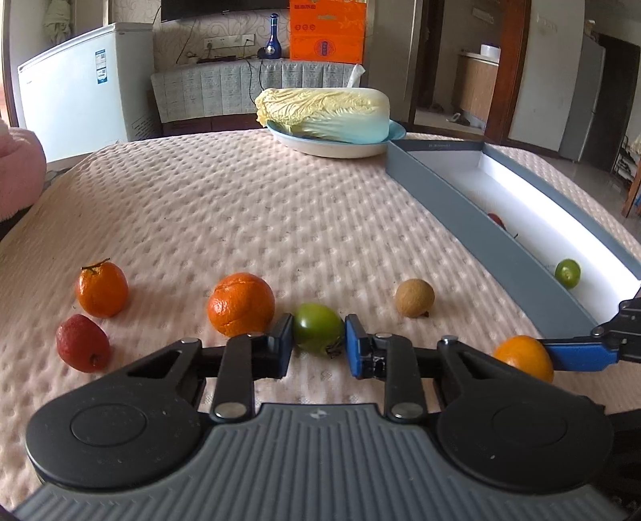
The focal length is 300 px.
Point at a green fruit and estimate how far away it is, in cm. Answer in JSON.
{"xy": [319, 330], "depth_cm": 14.3}
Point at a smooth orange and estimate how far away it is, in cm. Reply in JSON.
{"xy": [241, 304], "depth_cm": 15.4}
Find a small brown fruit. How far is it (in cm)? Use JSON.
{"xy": [415, 297], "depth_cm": 17.8}
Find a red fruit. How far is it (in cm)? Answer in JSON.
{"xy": [83, 346], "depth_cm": 12.4}
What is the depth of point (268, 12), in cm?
148.5
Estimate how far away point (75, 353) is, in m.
0.119
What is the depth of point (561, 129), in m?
2.132
